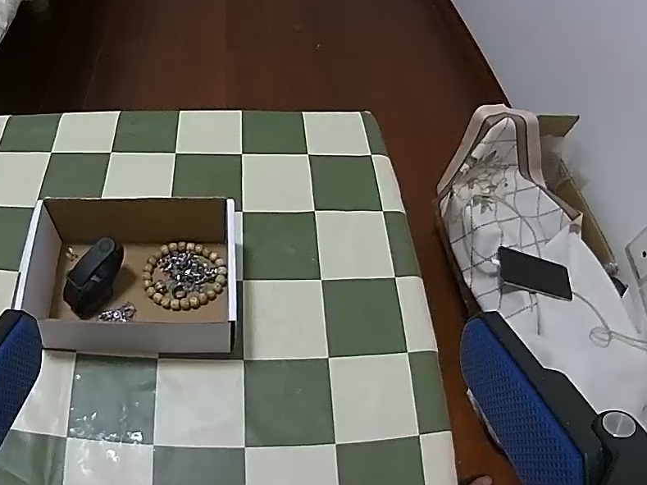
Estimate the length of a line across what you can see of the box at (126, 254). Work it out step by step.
Actual size ≈ 13.3 cm
Edges: (126, 199), (126, 354)
Size in pixels = 354 - 199 = 155 px
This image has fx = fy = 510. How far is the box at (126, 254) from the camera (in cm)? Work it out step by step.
Depth = focal length * actual size / size in pixels = 510 * 13.3 / 155 = 43.8 cm
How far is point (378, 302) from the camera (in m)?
0.447
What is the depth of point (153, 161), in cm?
54.5
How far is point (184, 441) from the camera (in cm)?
36.0
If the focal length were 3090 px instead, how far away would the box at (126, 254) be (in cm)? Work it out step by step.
Depth = focal length * actual size / size in pixels = 3090 * 13.3 / 155 = 265.1 cm
